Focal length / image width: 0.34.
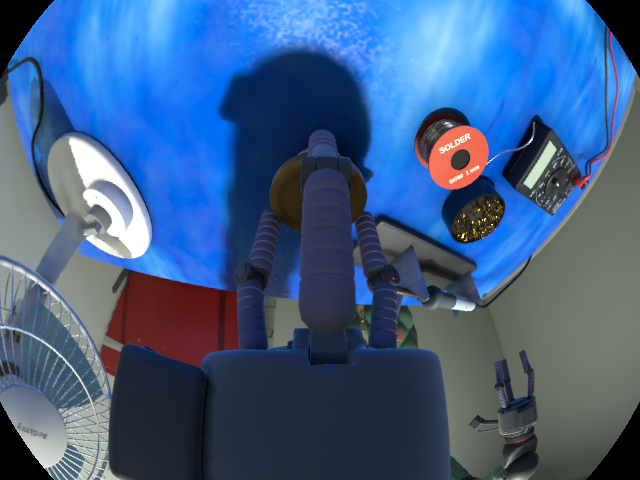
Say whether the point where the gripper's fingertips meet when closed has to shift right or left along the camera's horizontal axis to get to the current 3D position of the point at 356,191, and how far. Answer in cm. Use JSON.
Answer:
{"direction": "right", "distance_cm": 2.2}

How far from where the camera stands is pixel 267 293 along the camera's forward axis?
0.326 meters

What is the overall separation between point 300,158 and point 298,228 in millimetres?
52

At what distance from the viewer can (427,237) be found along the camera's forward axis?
228 millimetres

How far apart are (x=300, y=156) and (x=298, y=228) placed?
52 mm

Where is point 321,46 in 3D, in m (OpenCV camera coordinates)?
(0.001, -0.123, 0.098)

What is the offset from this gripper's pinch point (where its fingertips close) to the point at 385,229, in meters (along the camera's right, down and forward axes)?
(0.065, 0.011, 0.076)

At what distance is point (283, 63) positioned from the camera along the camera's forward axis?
10.7 centimetres

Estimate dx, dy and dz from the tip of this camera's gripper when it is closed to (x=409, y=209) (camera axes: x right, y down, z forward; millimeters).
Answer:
(90, -9, 72)

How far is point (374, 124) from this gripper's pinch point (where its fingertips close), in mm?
76

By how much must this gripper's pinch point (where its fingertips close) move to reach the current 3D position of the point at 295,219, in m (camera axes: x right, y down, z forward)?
(-0.016, 0.008, 0.014)

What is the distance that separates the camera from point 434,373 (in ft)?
0.135

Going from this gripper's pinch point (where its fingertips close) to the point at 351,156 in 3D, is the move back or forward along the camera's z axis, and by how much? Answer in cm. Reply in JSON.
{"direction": "forward", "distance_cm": 3.2}

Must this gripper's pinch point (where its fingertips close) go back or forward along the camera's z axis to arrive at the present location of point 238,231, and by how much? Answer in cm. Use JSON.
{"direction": "forward", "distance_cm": 9.3}

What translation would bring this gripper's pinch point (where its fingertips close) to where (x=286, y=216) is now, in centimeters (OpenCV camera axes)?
(-2.1, 0.6, 1.0)

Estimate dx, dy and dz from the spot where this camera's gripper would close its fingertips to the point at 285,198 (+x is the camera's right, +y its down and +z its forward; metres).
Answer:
(-0.021, -0.004, 0.001)

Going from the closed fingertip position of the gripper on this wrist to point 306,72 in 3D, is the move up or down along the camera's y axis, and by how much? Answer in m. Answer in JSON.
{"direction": "up", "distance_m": 0.089}

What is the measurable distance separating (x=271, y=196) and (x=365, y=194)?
57mm

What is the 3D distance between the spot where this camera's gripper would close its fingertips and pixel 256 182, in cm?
7.9

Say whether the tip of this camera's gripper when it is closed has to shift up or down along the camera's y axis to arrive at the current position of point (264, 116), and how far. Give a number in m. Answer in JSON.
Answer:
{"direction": "up", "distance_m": 0.068}
